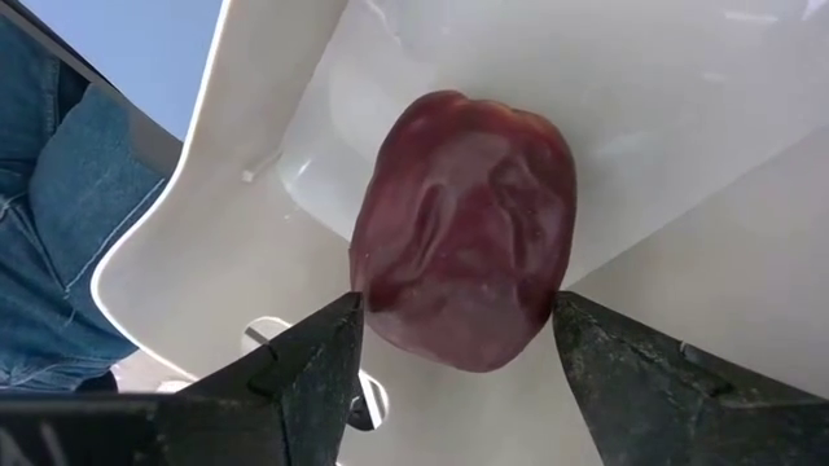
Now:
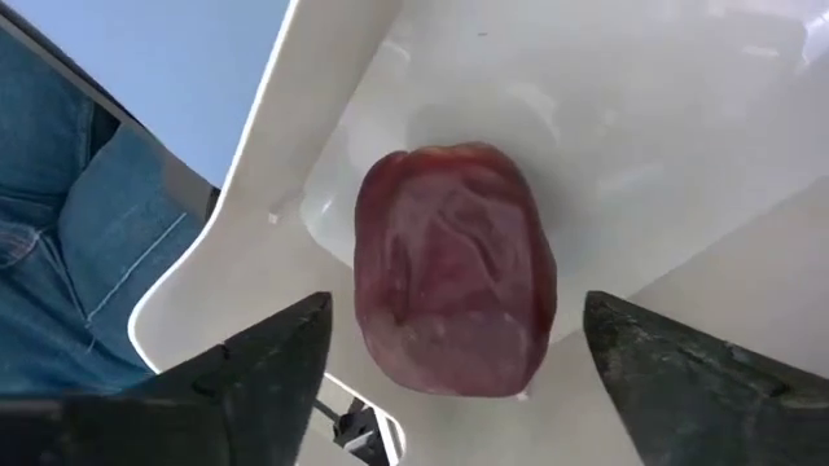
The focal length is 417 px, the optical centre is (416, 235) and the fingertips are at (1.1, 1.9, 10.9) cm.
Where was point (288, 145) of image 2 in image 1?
[259, 95]
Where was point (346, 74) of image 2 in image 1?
[322, 17]
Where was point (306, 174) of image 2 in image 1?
[284, 128]
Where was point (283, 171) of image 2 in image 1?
[257, 122]
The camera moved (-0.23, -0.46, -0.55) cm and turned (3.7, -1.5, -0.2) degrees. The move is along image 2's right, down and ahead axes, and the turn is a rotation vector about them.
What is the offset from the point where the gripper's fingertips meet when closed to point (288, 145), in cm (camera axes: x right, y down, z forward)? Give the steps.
Match in image 1: (259, 95)
Lens distortion: small
Corrected for the turn = (259, 95) rotated by (-3.7, 1.5, 0.2) degrees = (275, 125)
Shift in y = 125 − 145 = -20 px
Pixels from centre = 125 − 235 = -110 px
Depth = (focal length × move down − pixels from centre × move ahead) / shift = (417 × (-0.46) − (-110) × (-0.55)) / (-20) = (-191.82 − 60.5) / (-20) = -252.32 / (-20) = 12.6 cm
Right of the camera = (x − centre x) × depth / focal length = (288 − 416) × 12.6 / 417 = -3.9 cm
Down from the camera = (y − centre y) × depth / focal length = (145 − 235) × 12.6 / 417 = -2.7 cm
From the fingertips = (right, down, depth) − fingertips = (-3.9, -2.7, 12.6) − (1.1, 1.9, 10.9) = (-5.0, -4.6, 1.7) cm
Between the fingers? no
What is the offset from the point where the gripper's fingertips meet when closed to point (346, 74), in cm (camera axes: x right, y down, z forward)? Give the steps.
Match in image 1: (322, 17)
Lens distortion: small
Corrected for the turn = (322, 17) rotated by (-3.7, 1.5, 0.2) degrees = (337, 51)
Shift in y = 51 − 74 = -23 px
Pixels from centre = 51 − 235 = -184 px
Depth = (focal length × move down − pixels from centre × move ahead) / shift = (417 × (-0.46) − (-184) × (-0.55)) / (-23) = (-191.82 − 101.2) / (-23) = -293.02 / (-23) = 12.7 cm
Right of the camera = (x − centre x) × depth / focal length = (346 − 416) × 12.7 / 417 = -2.1 cm
Down from the camera = (y − centre y) × depth / focal length = (74 − 235) × 12.7 / 417 = -4.9 cm
From the fingertips = (right, down, depth) − fingertips = (-2.1, -4.9, 12.7) − (1.1, 1.9, 10.9) = (-3.2, -6.8, 1.8) cm
Between the fingers? no
